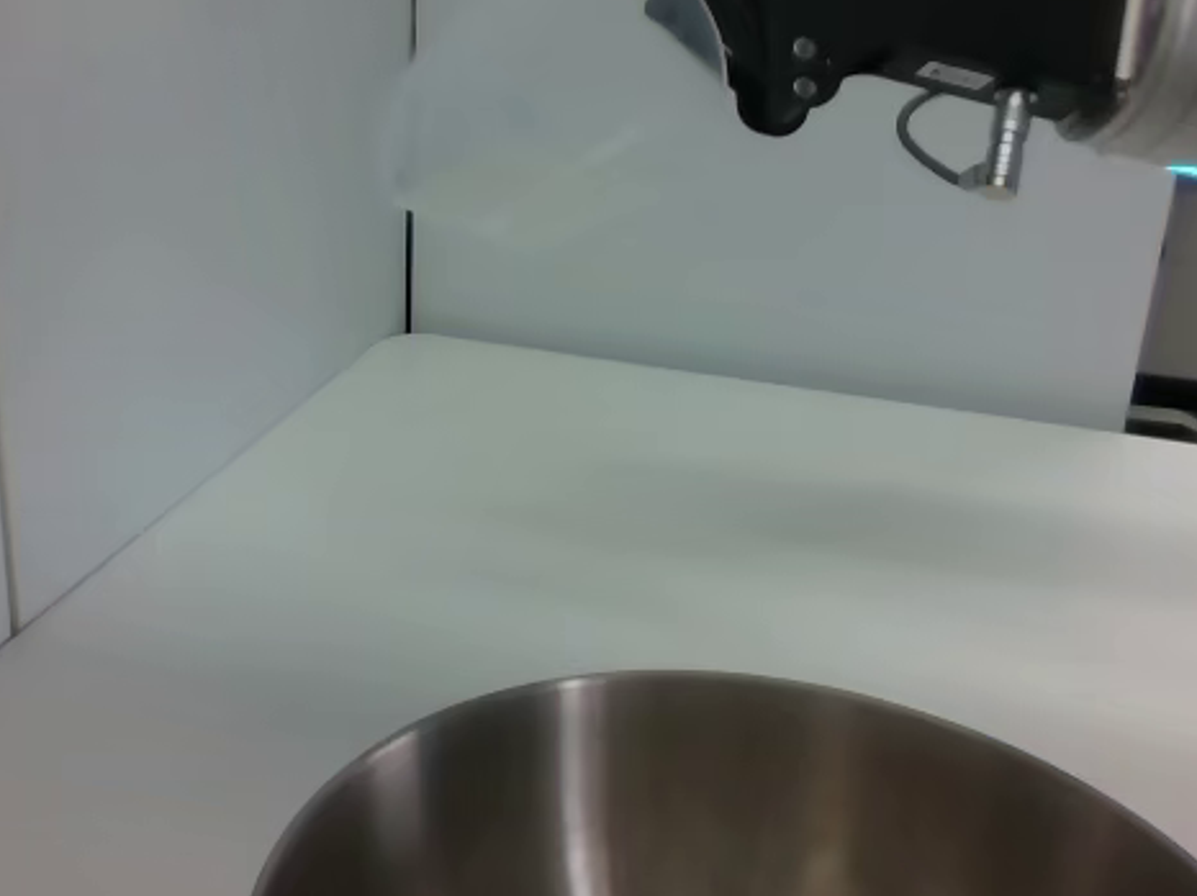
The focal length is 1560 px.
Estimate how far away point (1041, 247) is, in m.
0.79
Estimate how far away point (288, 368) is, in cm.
80.3
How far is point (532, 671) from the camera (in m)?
0.59
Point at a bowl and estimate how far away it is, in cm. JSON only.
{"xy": [651, 848], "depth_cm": 41.5}
